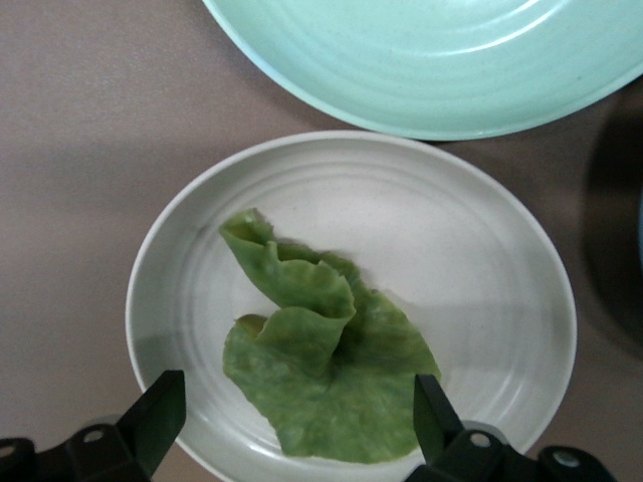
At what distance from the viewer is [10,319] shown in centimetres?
21.5

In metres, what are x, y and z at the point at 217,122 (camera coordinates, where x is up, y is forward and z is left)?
(0.054, 0.170, 0.047)

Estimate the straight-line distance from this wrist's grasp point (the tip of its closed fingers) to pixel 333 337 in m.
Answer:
0.03

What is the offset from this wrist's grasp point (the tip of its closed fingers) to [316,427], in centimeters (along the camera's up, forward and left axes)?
(-3.5, 4.2, -0.6)

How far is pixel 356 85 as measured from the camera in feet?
0.47

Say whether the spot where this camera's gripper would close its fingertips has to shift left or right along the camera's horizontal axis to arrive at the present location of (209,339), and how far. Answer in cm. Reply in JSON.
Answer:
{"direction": "left", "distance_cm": 4.9}

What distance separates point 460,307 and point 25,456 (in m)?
0.17

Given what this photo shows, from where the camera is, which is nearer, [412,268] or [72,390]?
[412,268]

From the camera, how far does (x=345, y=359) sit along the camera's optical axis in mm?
188

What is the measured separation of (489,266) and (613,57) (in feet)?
0.28

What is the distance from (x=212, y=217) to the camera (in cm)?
17.5

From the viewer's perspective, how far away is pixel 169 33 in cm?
15.9

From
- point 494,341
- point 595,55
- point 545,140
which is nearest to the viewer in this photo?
point 595,55

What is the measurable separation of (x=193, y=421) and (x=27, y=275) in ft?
0.39

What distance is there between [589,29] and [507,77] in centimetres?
2.9

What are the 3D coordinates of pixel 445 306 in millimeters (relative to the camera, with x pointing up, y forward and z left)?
(-29, 183, -57)

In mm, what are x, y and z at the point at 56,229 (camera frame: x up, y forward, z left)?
(8, 194, 135)

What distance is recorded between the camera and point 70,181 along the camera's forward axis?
18.5 centimetres

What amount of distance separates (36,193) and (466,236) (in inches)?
8.03

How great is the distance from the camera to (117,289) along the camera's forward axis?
0.666ft

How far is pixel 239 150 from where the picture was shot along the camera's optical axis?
173mm

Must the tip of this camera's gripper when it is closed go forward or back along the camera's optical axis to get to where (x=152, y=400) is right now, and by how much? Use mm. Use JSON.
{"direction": "back", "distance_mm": 35}

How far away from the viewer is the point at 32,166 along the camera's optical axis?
18.4 cm

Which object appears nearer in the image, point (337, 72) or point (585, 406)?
point (337, 72)

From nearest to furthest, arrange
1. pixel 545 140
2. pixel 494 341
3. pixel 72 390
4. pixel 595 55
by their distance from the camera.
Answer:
pixel 595 55 < pixel 545 140 < pixel 494 341 < pixel 72 390

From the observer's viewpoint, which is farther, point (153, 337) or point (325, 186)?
point (153, 337)

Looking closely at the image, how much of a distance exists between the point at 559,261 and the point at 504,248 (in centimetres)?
2.0
